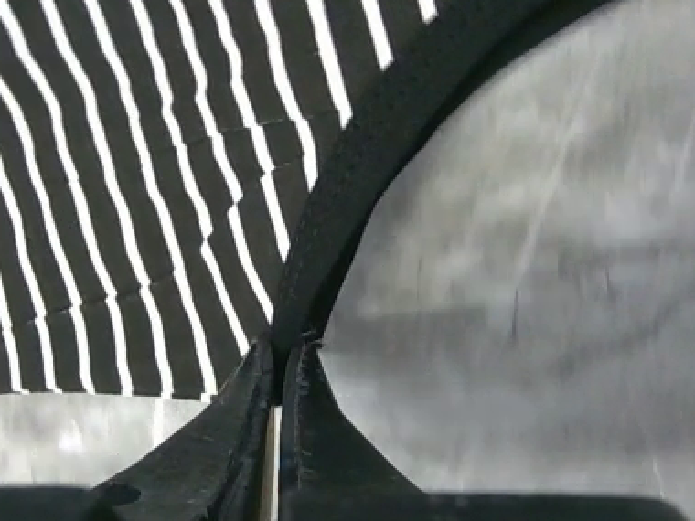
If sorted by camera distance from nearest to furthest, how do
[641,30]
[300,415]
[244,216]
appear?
1. [300,415]
2. [641,30]
3. [244,216]

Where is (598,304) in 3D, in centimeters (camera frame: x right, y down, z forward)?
(5.1, 0.9, 14.9)

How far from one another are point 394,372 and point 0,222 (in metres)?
0.100

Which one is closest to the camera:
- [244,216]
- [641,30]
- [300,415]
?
[300,415]

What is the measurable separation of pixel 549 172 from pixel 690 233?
0.029 meters

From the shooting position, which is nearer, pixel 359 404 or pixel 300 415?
pixel 300 415

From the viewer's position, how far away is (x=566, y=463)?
15.9 centimetres

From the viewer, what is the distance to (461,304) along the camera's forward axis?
15.4 centimetres

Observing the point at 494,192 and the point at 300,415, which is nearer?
the point at 300,415

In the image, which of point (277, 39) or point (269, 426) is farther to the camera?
point (277, 39)

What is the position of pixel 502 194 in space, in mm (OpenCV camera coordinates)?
(31, -13, 146)

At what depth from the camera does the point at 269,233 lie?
0.157 metres

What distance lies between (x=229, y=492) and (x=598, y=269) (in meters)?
0.098

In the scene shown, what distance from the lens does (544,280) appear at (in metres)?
0.149

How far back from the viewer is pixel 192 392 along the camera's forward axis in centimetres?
17.2

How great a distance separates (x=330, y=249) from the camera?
0.151 metres

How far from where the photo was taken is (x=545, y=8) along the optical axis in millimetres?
135

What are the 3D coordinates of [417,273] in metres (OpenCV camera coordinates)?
(0.015, 0.003, 0.154)

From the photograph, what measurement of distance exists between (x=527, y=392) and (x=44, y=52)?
5.08 inches

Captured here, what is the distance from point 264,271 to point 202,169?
2.6 cm

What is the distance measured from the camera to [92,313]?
0.560ft

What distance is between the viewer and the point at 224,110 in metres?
0.152

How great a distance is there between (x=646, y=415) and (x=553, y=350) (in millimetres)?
24
